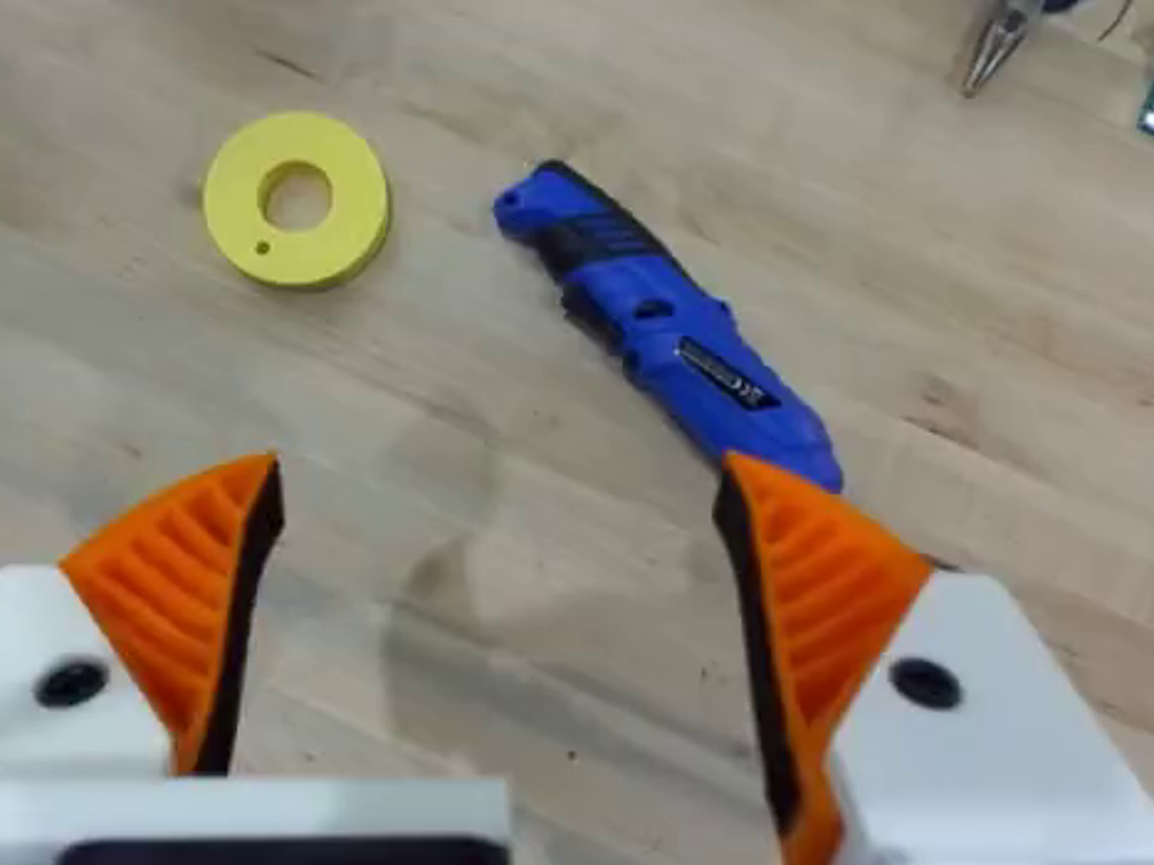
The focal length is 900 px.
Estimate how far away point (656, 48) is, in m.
0.471
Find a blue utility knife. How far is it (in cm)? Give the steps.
Location: (665, 334)
Opposite edges: (630, 381), (718, 298)
Span in the image = sqrt((718 - 630)**2 + (381 - 298)**2) = 121 px
Actual span ~ 5.5 cm
Depth = focal length * actual span / span in the image = 900 * 5.5 / 121 = 40.9 cm
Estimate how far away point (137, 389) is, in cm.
43.9
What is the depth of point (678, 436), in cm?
43.9
